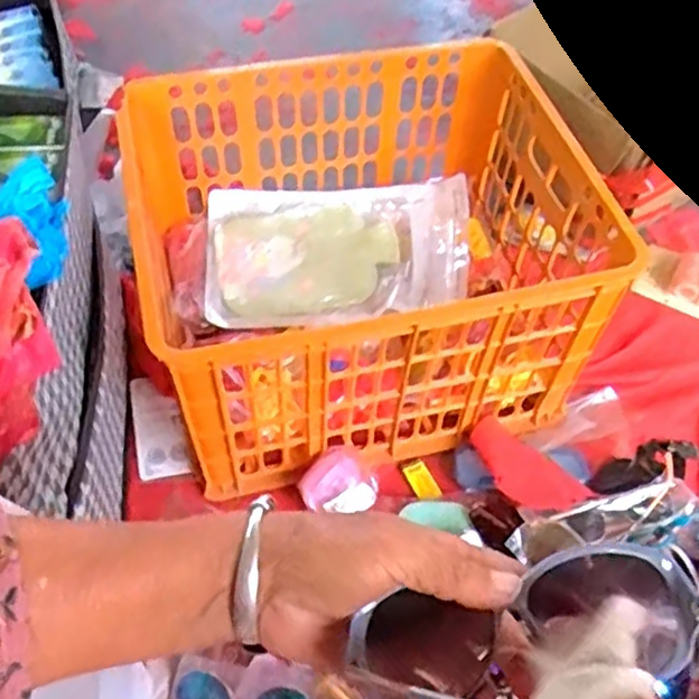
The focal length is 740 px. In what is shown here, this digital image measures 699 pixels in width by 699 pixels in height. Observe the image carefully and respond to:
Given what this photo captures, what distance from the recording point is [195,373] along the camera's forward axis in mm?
638

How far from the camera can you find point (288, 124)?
0.94 meters

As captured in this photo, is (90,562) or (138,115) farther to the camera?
(138,115)

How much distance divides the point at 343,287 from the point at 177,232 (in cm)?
23.8

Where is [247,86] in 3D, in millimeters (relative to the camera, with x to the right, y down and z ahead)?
(-124, -317, 893)

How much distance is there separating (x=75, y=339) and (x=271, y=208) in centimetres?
39.0

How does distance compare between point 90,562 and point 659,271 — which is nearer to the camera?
point 90,562

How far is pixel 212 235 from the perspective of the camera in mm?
967

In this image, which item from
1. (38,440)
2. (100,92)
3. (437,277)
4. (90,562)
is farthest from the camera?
(100,92)

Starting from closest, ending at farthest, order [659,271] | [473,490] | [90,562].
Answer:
[90,562]
[473,490]
[659,271]

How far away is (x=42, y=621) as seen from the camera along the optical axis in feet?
0.94

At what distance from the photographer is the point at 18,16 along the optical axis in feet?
4.07

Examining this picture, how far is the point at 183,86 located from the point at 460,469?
0.55 metres

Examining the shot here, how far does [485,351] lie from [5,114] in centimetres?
56.0

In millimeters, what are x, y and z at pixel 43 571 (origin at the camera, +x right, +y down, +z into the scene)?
(-119, 87, 288)

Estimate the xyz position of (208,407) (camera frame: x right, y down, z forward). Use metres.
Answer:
(-0.132, 0.054, 0.696)

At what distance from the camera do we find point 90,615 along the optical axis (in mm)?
294

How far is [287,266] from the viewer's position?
0.96 meters

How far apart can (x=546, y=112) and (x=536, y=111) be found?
2.8 cm

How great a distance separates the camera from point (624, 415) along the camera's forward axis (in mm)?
920

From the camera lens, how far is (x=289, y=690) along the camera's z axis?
26.08 inches

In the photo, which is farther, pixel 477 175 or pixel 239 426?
pixel 477 175

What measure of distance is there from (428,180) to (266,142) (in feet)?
0.79
